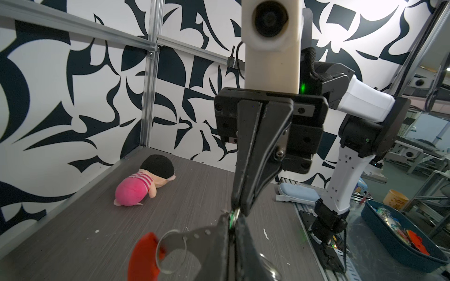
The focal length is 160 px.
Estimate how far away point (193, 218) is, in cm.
48.5
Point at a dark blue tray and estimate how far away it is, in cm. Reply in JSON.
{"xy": [406, 255], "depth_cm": 54.4}
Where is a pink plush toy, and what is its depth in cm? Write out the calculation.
Location: (155, 174)
Endpoints: (134, 173), (154, 196)
Apparent size = √((154 - 134)² + (196 - 173)²) = 30 px
True size ≈ 9.1 cm
Distance from the camera = focal length × true size / apparent size = 160 × 9.1 / 30 = 48.5 cm
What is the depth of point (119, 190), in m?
0.441
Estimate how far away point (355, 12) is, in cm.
60.4
